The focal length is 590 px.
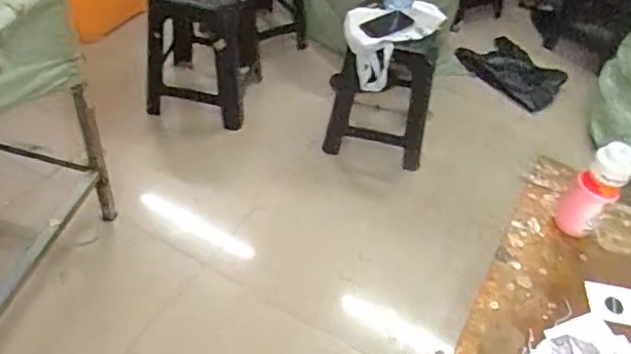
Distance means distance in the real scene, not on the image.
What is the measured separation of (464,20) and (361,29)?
1.057m

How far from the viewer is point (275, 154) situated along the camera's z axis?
206.2 cm

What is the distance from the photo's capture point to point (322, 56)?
2.208 m

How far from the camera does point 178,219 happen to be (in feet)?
6.642

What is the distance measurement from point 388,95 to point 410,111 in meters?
0.095

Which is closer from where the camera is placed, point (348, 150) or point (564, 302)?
point (564, 302)

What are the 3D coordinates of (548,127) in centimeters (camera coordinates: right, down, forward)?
(84.9, -18.0, 212.6)

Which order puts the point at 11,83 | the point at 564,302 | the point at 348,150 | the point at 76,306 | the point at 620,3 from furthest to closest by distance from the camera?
the point at 620,3, the point at 348,150, the point at 76,306, the point at 11,83, the point at 564,302

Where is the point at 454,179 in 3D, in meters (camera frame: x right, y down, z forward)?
(0.479, 0.007, 2.016)

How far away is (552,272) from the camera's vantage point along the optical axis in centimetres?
85.6

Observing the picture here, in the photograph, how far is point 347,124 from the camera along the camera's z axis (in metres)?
2.008

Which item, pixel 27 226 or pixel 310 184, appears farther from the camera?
pixel 310 184

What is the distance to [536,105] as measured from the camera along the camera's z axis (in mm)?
2223

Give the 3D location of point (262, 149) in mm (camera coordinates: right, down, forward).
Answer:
(-185, -98, 2070)

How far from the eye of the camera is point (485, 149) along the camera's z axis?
6.835 feet

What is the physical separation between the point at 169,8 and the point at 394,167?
954mm

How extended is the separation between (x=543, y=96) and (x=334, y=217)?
955mm

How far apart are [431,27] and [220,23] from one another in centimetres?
77.4

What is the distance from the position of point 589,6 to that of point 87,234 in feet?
6.873

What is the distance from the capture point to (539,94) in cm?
222.4

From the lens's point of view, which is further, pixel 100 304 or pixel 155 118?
pixel 155 118

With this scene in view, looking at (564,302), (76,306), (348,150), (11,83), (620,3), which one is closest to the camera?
(564,302)

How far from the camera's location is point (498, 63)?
7.624 feet
